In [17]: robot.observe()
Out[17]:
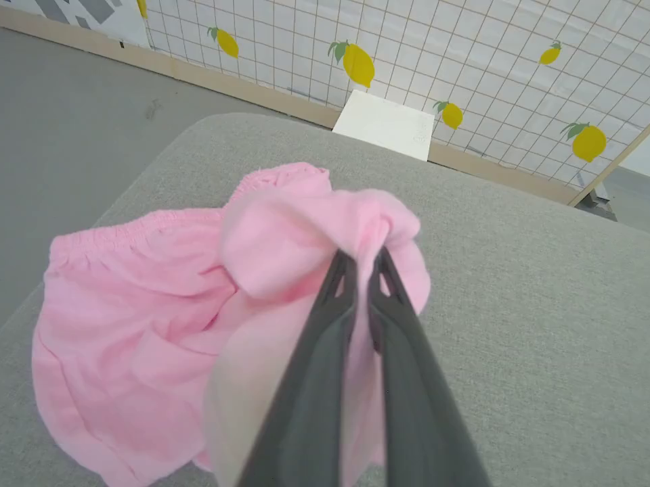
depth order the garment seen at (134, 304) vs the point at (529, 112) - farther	The point at (529, 112).
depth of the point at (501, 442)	21.1 cm.
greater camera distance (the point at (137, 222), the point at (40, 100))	The point at (40, 100).
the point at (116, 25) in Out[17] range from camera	88.5 cm.
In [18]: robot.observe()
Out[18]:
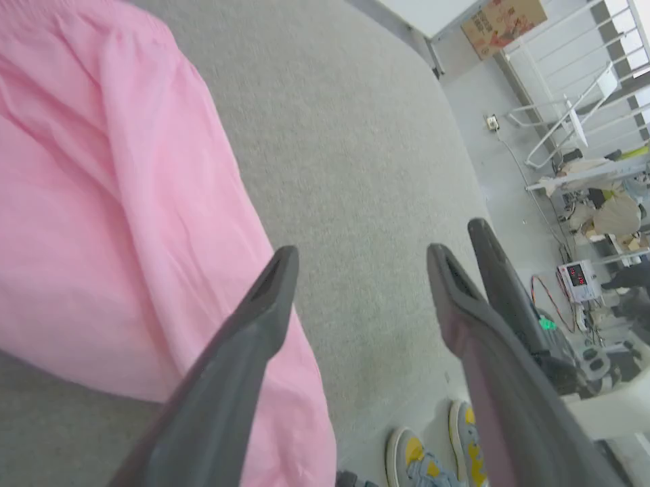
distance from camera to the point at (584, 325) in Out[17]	26.7 cm.
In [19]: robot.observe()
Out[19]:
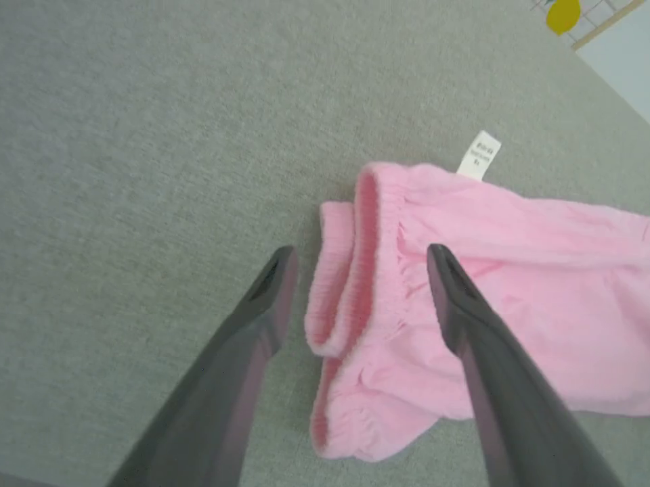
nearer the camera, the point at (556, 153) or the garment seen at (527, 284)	The garment seen at (527, 284).
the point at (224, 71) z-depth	20.1 cm.
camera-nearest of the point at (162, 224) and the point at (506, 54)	The point at (162, 224).
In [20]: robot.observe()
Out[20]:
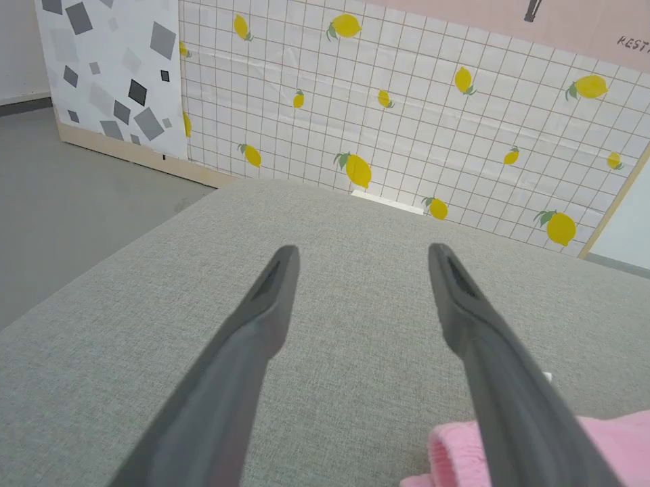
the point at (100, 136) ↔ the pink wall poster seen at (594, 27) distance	148.3 cm.
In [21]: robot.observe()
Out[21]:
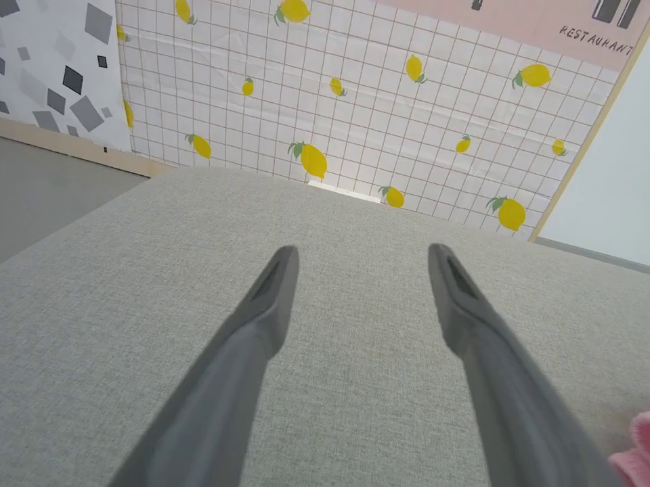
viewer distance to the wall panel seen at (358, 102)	84.6 cm.
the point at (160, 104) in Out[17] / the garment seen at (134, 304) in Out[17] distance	87.8 cm.
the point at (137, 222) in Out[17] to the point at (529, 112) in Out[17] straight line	83.2 cm.
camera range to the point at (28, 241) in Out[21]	81.2 cm.
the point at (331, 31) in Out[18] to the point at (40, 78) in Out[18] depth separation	19.1 cm.
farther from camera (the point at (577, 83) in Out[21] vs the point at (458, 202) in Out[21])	The point at (458, 202) in Out[21].
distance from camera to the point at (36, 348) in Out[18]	13.7 cm.
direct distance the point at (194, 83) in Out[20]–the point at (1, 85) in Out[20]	103.3 cm.
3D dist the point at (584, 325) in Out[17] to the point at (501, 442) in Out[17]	13.3 cm.
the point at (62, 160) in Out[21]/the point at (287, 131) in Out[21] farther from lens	The point at (62, 160) in Out[21].
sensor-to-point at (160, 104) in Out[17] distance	92.2 cm.
